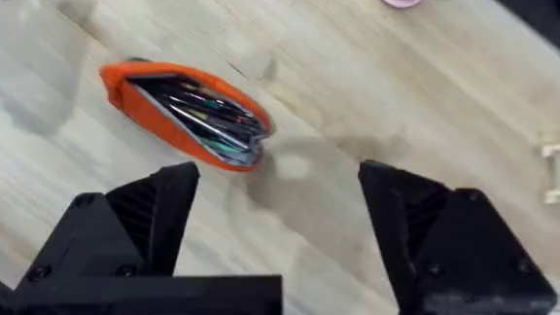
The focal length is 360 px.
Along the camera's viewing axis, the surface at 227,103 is 47.2 centimeters out.
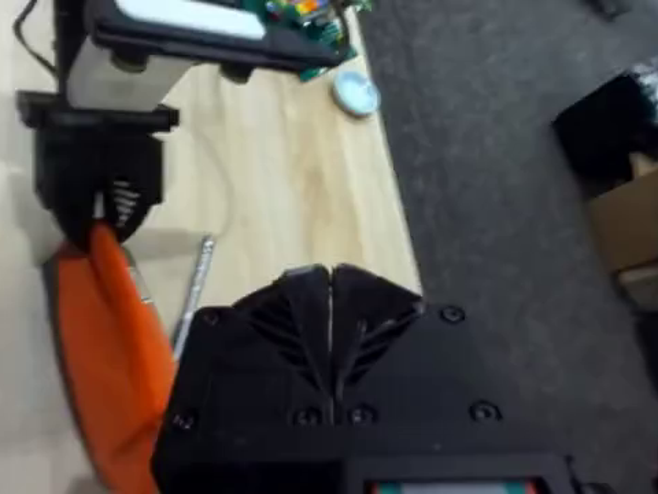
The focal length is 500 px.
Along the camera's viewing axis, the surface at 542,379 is 216.1 centimeters out.
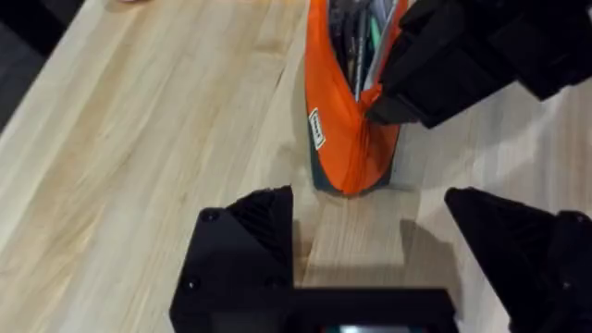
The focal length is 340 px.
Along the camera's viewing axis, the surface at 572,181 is 32.9 centimeters out.
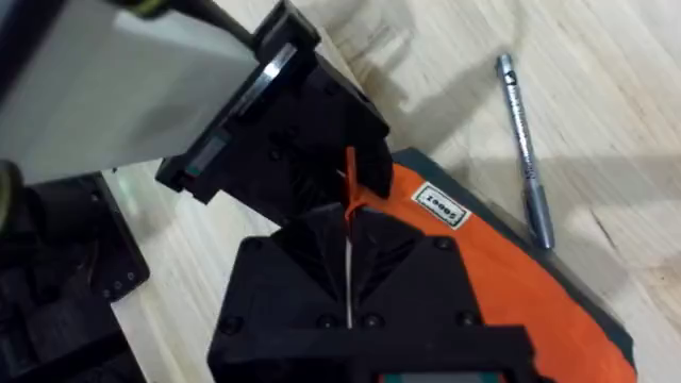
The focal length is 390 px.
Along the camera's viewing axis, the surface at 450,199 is 26.3 centimeters out.
